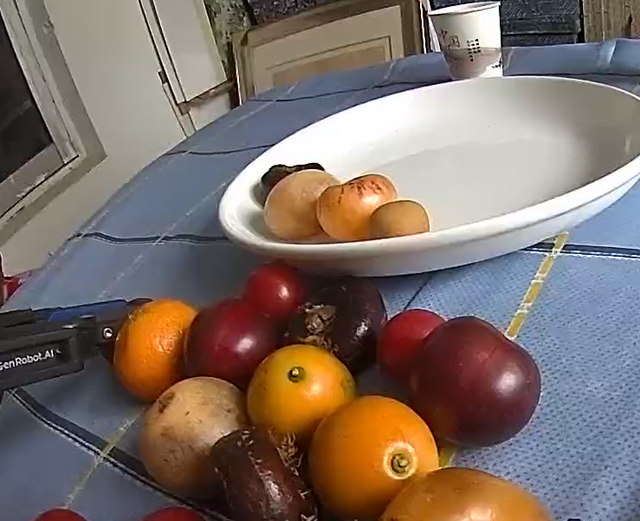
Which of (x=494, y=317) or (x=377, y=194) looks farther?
(x=377, y=194)

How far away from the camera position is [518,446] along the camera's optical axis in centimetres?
14.8

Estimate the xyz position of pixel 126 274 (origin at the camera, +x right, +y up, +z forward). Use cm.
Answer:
(-15.1, -0.3, 40.0)

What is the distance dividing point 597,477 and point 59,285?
0.46 meters

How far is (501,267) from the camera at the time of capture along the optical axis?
0.754ft

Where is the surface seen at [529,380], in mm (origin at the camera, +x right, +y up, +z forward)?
(60, -34, 141)

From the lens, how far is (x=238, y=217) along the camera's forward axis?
1.017ft

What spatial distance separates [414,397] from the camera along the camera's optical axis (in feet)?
0.50

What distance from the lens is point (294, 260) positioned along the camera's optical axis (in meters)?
0.23

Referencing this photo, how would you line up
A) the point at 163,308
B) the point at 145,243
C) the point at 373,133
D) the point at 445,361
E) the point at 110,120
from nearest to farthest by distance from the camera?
the point at 445,361 → the point at 163,308 → the point at 373,133 → the point at 145,243 → the point at 110,120

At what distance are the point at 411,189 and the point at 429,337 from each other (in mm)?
176

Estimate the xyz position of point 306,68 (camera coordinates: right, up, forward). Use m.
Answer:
(-0.068, 0.567, 1.516)

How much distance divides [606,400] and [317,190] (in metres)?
0.18

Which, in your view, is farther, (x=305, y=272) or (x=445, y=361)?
(x=305, y=272)

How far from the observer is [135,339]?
22.7 cm

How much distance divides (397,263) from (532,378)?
3.26 inches

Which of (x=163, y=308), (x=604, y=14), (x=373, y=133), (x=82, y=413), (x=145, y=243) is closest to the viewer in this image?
(x=163, y=308)

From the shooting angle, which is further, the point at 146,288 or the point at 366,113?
the point at 366,113

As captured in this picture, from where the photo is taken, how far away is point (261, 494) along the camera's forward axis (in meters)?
0.13

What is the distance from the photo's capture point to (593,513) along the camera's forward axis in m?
0.12

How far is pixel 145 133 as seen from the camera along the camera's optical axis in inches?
60.18

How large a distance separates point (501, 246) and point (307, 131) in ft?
0.76

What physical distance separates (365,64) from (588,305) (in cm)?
133.9
